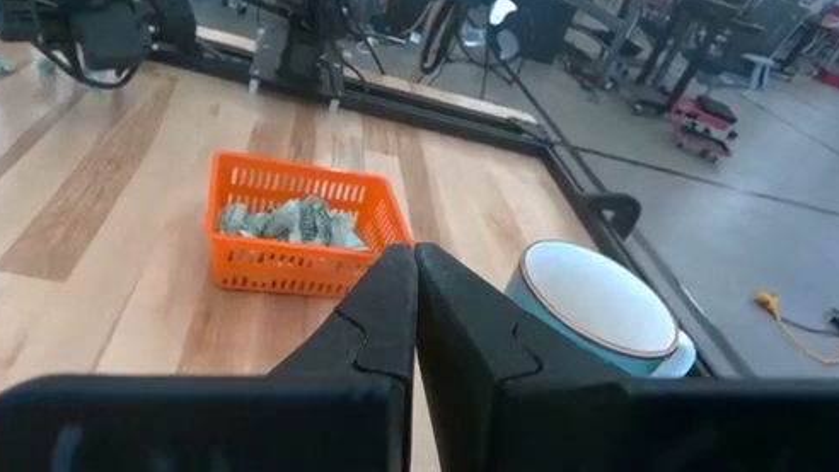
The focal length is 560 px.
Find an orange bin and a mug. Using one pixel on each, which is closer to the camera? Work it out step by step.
Orange bin: at (268, 266), depth ≈ 39.2 cm
Mug: at (572, 287), depth ≈ 32.1 cm
Depths: 32.1 < 39.2
Answer: mug
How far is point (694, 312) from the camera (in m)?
2.193
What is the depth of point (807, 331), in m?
2.312
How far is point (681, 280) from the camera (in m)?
2.377
